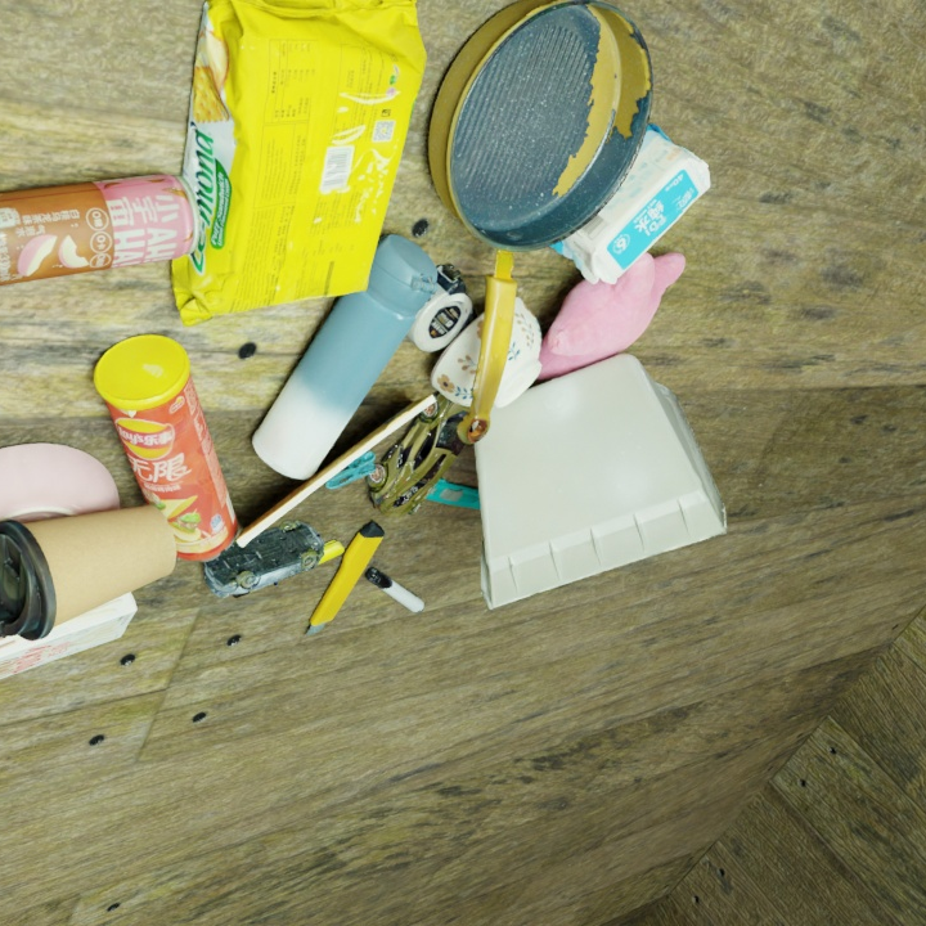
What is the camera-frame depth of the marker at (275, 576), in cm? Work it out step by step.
Edges: (238, 585), (345, 545)
True size across the view ≈ 11.6 cm
Size in the image = √((345 - 238)² + (585 - 545)²) = 114 px
Focal length ≈ 1180 px
Depth = focal length × true size / size in the image = 1180 × 11.6 / 114 = 120.1 cm
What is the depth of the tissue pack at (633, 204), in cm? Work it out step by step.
Edges: (687, 149), (584, 278)
True size across the view ≈ 14.4 cm
Size in the image = √((687 - 584)² + (278 - 149)²) = 165 px
Depth = focal length × true size / size in the image = 1180 × 14.4 / 165 = 103.0 cm
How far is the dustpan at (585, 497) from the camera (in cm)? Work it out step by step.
Edges: (481, 578), (721, 500)
True size across the view ≈ 24.2 cm
Size in the image = √((721 - 481)² + (578 - 500)²) = 252 px
Depth = focal length × true size / size in the image = 1180 × 24.2 / 252 = 113.3 cm
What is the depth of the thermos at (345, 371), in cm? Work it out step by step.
Edges: (420, 247), (270, 468)
True size across the view ≈ 22.4 cm
Size in the image = √((420 - 270)² + (468 - 247)²) = 267 px
Depth = focal length × true size / size in the image = 1180 × 22.4 / 267 = 99.0 cm
